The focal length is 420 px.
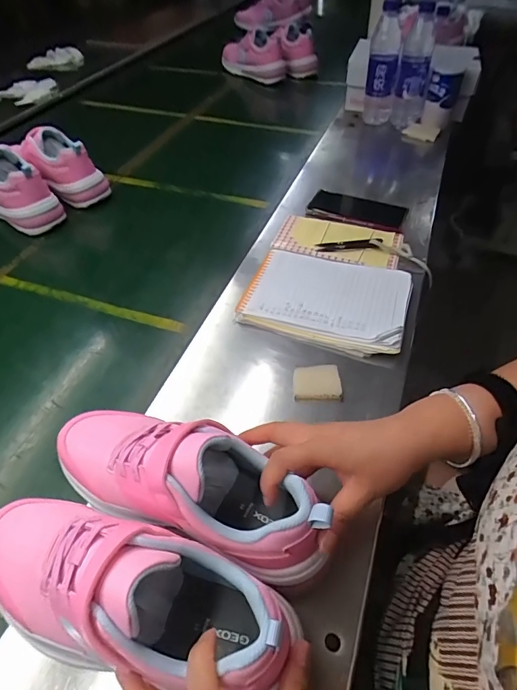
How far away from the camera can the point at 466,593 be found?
25.4cm

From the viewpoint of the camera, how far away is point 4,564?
31.6 cm

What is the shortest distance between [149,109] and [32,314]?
73.4cm

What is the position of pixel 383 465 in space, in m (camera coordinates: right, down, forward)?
(0.093, 0.090, 0.312)

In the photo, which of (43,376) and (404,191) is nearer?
(43,376)

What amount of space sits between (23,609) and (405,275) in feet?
1.823

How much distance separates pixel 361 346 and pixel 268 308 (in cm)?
12.9

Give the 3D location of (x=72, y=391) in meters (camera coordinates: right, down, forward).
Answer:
(-0.232, 0.058, 0.524)

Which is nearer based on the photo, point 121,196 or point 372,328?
point 372,328

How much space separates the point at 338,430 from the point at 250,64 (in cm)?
127.9

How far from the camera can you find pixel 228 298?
583mm

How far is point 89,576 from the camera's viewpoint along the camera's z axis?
0.279 metres

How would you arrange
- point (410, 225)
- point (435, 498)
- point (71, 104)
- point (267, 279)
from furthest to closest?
point (71, 104)
point (410, 225)
point (267, 279)
point (435, 498)

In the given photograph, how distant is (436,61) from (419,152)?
170 mm

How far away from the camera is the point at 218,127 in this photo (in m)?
1.063

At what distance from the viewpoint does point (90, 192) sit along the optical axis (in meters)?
0.789

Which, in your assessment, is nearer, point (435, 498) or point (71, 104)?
point (435, 498)

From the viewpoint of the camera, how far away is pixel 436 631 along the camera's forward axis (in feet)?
0.865

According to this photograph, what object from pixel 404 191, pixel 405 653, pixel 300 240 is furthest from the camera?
pixel 404 191

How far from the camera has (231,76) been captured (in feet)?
4.059

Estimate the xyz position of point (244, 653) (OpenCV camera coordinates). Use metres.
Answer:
(-0.008, 0.178, 0.242)

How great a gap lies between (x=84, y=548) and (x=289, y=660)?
0.509ft

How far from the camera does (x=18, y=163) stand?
29.32 inches
